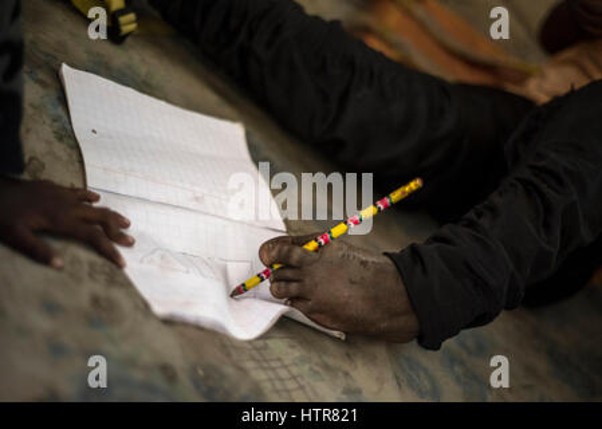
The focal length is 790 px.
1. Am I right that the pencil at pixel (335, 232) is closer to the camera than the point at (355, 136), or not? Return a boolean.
True
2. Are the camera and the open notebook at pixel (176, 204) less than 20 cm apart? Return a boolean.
False
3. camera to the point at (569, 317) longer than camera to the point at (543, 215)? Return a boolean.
True
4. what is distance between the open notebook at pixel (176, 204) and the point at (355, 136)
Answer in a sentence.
A straight line from the open notebook at pixel (176, 204) to the point at (355, 136) would be 22.0 cm long.
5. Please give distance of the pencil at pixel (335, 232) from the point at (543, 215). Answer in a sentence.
The vector from the pencil at pixel (335, 232) to the point at (543, 215) has a length of 15.8 cm.
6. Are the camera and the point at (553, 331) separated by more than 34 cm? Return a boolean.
True
